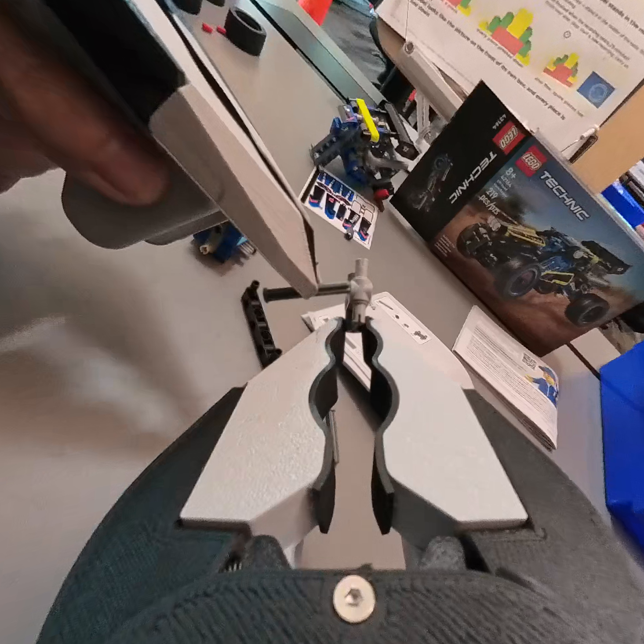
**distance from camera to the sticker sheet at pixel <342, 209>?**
Around 0.359 m

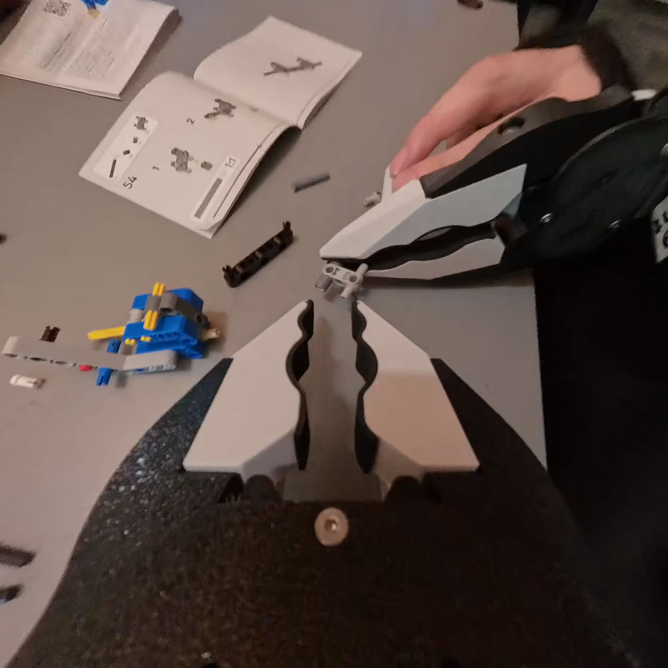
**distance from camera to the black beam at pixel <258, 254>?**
Around 0.177 m

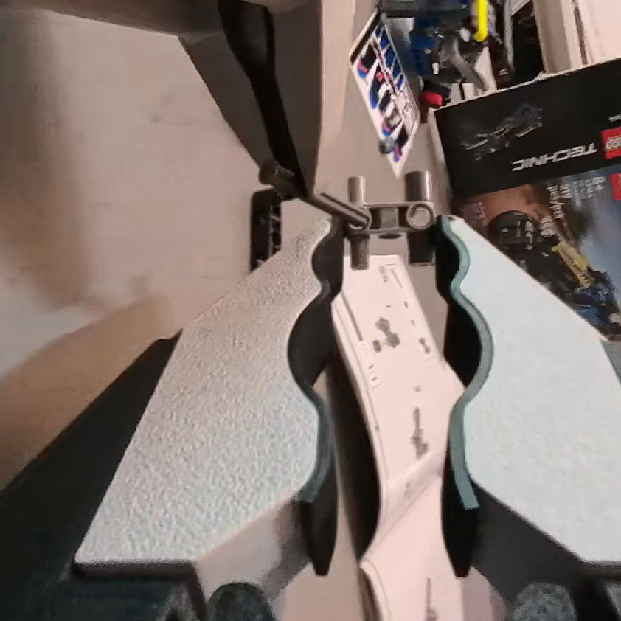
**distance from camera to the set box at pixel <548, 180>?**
Around 0.402 m

